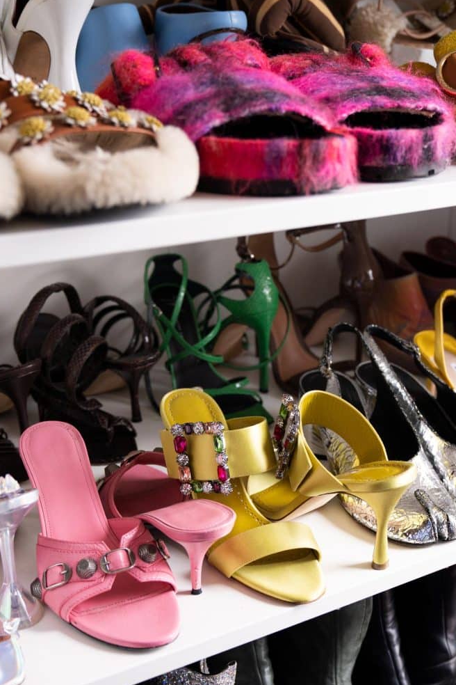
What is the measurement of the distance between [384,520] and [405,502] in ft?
0.30

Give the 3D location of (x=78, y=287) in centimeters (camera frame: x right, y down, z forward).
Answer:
(-21, -8, 110)

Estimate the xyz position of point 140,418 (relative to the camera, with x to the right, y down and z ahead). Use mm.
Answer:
(-114, 99, 1001)

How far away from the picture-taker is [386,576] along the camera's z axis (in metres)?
0.71

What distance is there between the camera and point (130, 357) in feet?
3.23

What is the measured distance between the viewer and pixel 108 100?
2.34 ft

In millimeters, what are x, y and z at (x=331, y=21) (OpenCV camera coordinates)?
(115, -355, 876)

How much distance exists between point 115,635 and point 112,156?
38 centimetres

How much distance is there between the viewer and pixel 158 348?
1.06 m

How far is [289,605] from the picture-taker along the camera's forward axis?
0.68 m

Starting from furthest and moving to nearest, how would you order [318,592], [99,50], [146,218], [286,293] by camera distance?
[286,293] → [99,50] → [318,592] → [146,218]

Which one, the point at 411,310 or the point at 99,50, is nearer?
the point at 99,50

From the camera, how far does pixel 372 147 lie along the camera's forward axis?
2.14 ft

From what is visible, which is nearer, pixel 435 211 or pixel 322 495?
pixel 322 495

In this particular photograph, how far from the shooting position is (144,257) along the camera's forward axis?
1.15 meters

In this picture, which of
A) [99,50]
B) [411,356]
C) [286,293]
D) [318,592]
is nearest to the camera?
[318,592]

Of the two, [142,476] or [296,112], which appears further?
[142,476]

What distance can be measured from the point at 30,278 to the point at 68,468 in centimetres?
37

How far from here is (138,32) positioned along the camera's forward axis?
0.83 metres

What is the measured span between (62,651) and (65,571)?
71mm

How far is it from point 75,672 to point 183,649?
0.29 ft

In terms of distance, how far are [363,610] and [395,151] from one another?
462 millimetres

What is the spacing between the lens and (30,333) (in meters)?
0.99
